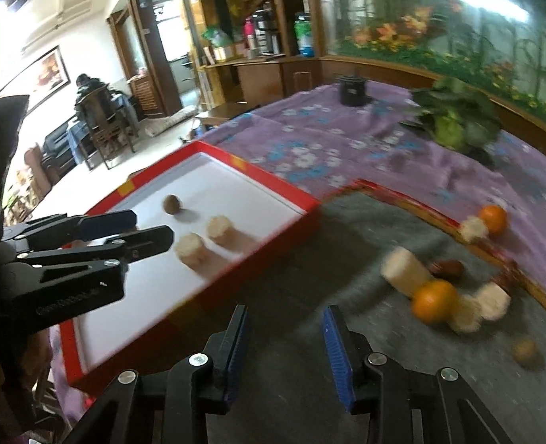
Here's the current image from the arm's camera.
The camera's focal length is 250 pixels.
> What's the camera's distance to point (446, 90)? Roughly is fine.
0.25 meters
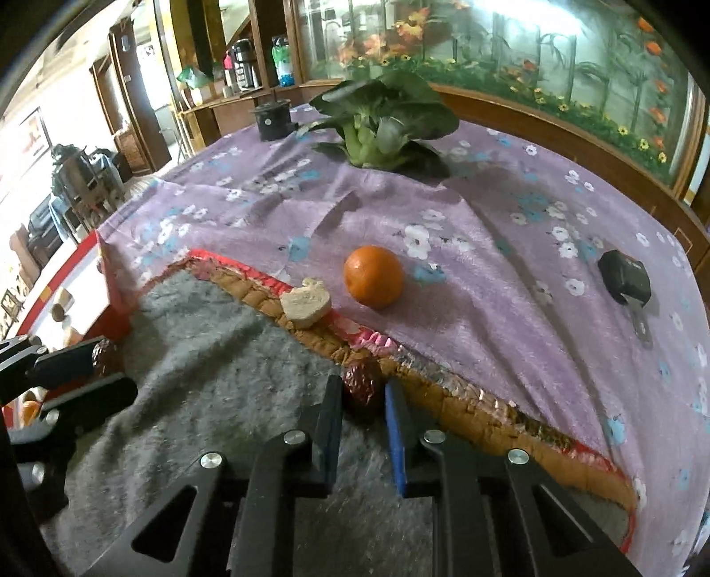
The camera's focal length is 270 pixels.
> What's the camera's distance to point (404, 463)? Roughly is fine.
0.07 meters
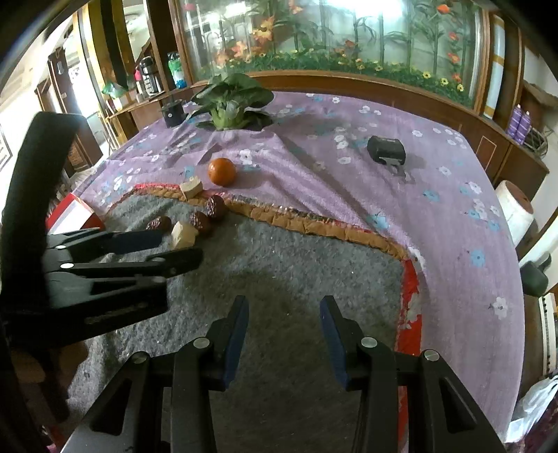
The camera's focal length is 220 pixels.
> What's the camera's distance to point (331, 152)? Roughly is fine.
0.28 meters
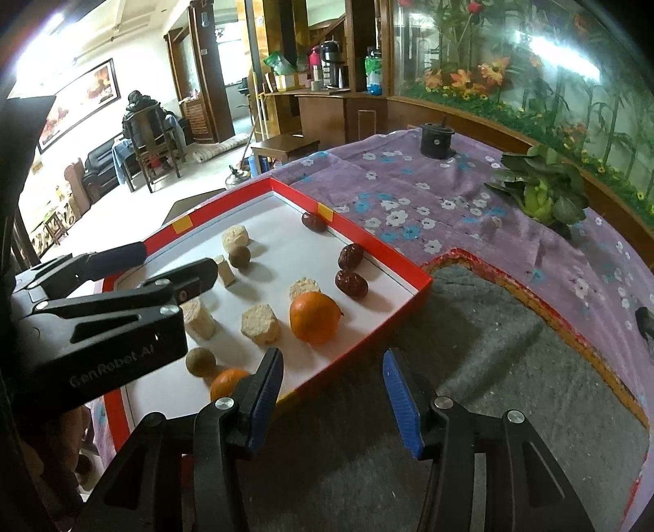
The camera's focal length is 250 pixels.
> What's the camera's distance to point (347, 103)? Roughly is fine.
1.13 meters
